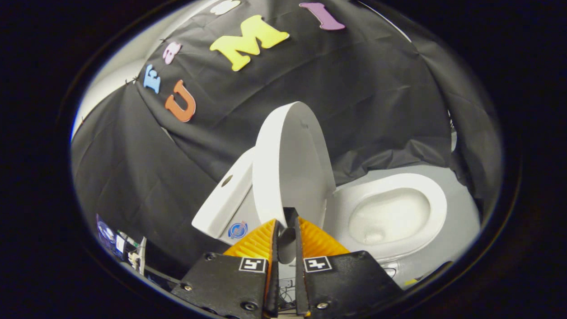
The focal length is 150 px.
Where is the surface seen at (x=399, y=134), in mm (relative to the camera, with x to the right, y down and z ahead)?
(825, -206, 782)

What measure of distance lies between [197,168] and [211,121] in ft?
1.95

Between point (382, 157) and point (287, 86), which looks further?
point (382, 157)

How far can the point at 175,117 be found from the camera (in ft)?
3.07

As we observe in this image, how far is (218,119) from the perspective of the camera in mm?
925

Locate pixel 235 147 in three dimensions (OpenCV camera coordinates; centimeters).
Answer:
(-36.7, -10.9, 107.3)

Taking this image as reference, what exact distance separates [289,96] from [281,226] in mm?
813

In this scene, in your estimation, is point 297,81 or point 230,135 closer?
point 297,81

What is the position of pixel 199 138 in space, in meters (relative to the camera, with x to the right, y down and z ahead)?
(-0.702, -0.204, 1.051)

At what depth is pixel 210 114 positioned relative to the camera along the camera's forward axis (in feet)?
2.96

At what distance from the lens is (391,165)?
0.88 m

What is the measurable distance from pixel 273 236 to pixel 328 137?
921 millimetres

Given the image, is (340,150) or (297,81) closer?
(297,81)

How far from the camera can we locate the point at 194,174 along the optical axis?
1202 millimetres

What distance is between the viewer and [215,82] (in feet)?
2.40

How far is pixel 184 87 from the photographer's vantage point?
2.481ft

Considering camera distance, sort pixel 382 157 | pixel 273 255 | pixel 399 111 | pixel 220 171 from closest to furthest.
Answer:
1. pixel 273 255
2. pixel 399 111
3. pixel 382 157
4. pixel 220 171

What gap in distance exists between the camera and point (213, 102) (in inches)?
32.98

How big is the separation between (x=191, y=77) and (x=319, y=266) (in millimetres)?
1183

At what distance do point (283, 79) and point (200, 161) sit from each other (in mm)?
1067

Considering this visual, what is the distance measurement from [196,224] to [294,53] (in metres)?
0.92

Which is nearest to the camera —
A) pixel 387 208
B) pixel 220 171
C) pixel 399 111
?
pixel 387 208

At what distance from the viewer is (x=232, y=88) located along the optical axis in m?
0.76
